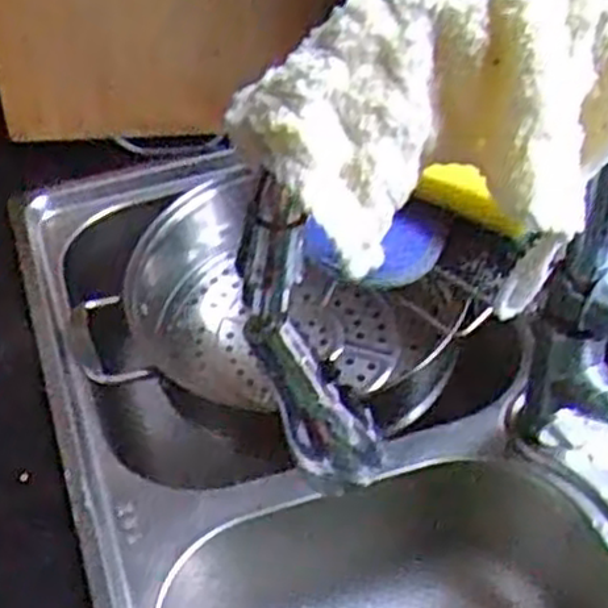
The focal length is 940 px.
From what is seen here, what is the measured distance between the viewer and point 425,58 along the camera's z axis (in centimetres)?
37.2

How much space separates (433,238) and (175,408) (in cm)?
30.0

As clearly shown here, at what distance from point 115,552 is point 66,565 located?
0.033m

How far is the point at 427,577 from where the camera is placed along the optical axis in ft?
2.243

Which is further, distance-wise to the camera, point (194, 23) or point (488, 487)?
point (194, 23)

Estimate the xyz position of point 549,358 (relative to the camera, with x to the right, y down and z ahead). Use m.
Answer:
(0.150, 0.034, 0.588)

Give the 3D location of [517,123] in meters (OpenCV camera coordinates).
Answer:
(0.084, -0.071, 0.383)

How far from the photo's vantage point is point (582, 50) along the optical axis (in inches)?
15.99

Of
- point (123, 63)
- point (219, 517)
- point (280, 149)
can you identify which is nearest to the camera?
point (280, 149)

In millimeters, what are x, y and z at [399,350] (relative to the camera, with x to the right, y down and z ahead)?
(80, 39, 797)

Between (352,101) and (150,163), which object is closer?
(352,101)

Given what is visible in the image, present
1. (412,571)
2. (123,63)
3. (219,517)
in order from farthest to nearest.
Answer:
(123,63) → (412,571) → (219,517)

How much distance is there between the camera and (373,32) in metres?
0.354

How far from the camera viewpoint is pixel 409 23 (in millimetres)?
357

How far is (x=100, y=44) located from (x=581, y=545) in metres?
0.625

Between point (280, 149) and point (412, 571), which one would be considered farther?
point (412, 571)

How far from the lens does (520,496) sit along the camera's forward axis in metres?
0.649

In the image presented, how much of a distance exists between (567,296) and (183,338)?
1.226 ft

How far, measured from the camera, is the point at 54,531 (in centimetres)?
61.2

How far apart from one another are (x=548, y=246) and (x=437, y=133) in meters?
0.105

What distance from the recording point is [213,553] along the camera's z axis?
2.057ft

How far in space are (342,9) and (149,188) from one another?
520 millimetres

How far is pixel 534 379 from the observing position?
23.98 inches
